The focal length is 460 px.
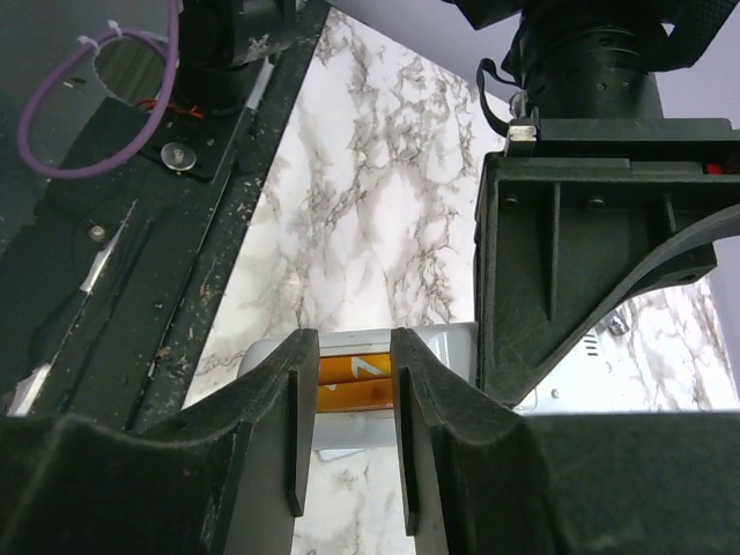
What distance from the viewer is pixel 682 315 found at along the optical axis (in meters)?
0.66

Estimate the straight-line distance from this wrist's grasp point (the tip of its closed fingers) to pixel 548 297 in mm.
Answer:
68

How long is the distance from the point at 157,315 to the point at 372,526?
0.794 feet

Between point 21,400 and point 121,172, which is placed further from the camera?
point 121,172

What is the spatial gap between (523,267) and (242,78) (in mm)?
367

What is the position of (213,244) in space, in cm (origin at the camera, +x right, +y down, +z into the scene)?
(-14.5, -3.2, 41.1)

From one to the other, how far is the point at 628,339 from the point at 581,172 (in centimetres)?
51.7

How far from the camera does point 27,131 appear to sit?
35.7 centimetres

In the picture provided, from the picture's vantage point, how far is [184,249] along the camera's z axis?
0.39 metres

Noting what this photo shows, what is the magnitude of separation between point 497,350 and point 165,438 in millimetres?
115

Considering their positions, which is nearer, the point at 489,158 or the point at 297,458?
the point at 297,458

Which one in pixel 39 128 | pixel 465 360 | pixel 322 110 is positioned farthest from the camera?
pixel 322 110

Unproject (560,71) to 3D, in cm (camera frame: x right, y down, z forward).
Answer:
(7.9, -8.9, 19.1)

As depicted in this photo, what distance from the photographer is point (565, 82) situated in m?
0.19

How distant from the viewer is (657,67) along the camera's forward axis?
18.8 centimetres

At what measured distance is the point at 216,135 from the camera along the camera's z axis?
1.446ft

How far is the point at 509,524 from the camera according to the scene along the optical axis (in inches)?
1.40

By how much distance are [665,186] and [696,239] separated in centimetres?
2.1

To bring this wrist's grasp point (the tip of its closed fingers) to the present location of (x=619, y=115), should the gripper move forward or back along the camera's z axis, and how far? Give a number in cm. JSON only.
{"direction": "forward", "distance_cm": 2.4}

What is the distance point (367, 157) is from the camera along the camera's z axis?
52.0 cm

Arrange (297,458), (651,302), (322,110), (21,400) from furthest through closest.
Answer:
(651,302)
(322,110)
(21,400)
(297,458)

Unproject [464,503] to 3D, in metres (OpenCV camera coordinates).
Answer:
(0.010, 0.025, 0.051)

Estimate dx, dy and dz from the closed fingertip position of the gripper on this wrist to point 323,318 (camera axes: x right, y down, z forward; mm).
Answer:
(-40, 16, 269)

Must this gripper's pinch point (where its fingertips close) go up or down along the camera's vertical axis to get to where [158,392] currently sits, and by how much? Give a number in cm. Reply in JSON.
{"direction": "down", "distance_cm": 6.5}

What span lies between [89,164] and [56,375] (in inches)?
6.97

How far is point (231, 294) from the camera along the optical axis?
1.284 ft

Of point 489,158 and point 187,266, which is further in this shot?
point 187,266
